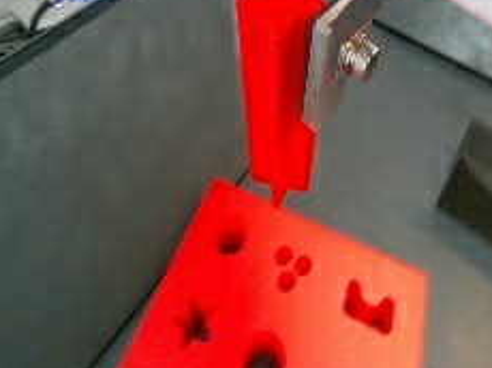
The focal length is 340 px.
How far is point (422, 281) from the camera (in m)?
0.314
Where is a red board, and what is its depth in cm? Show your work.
Location: (339, 319)
Endpoints: (157, 296), (424, 296)
Span in pixels = 424 − 157 = 267 px
Physical span ≈ 24.7 cm
Depth = focal length × physical span ÷ span in pixels = 340 × 24.7 ÷ 267 = 31.5 cm
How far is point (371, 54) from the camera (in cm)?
11.0
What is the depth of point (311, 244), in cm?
33.3
